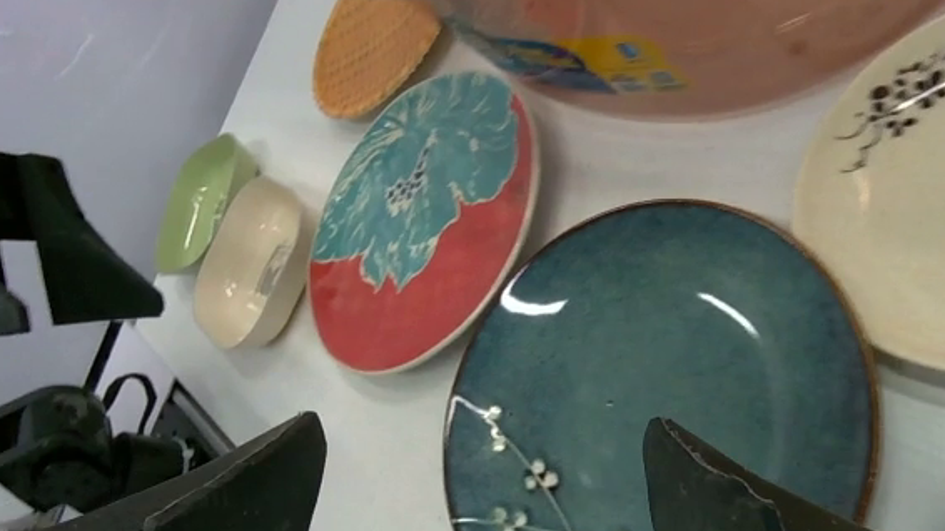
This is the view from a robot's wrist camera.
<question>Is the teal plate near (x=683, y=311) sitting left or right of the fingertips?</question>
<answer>Right.</answer>
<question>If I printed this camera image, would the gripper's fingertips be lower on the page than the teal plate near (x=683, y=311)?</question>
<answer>Yes.</answer>
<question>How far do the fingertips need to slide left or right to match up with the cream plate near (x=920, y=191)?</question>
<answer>Right by 166 millimeters.</answer>
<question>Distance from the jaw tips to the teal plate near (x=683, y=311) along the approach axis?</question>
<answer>Around 125 millimeters.</answer>
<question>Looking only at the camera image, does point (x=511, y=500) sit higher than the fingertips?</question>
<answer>No.</answer>
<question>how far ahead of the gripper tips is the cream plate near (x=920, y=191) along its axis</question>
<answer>Around 131 millimeters.</answer>
